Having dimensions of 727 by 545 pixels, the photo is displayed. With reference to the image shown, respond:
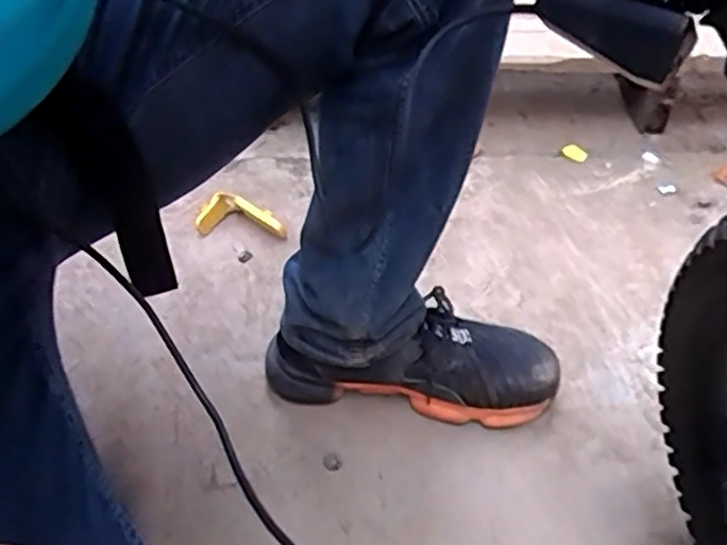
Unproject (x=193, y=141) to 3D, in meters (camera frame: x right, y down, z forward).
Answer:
(-0.111, -0.085, 0.435)

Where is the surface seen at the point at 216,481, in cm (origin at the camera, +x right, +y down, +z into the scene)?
(-13.3, 18.9, 60.7)

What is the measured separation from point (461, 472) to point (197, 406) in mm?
255

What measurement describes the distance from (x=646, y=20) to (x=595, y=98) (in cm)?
77.9

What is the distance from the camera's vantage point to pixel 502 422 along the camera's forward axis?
2.101 feet

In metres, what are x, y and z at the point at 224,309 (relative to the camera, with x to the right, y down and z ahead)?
(-0.157, 0.042, 0.757)

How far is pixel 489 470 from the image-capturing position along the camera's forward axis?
24.54 inches

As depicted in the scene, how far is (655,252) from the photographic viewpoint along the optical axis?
0.814 m

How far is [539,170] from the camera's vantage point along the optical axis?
0.921 m

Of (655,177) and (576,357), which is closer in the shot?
(576,357)

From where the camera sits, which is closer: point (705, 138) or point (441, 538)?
point (441, 538)

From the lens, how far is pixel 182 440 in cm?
64.1

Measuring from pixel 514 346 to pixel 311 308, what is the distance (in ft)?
0.666

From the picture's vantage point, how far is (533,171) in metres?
0.918

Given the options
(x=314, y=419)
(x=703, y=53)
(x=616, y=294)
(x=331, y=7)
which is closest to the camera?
(x=331, y=7)

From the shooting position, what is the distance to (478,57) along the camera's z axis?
0.436 meters

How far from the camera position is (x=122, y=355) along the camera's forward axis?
27.93 inches

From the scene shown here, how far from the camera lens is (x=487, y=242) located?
831 mm

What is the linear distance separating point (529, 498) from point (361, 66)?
1.307ft

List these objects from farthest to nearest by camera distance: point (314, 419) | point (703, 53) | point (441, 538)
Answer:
point (703, 53)
point (314, 419)
point (441, 538)

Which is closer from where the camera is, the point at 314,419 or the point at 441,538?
the point at 441,538

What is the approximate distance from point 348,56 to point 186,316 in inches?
16.42

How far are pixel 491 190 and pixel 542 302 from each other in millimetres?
192
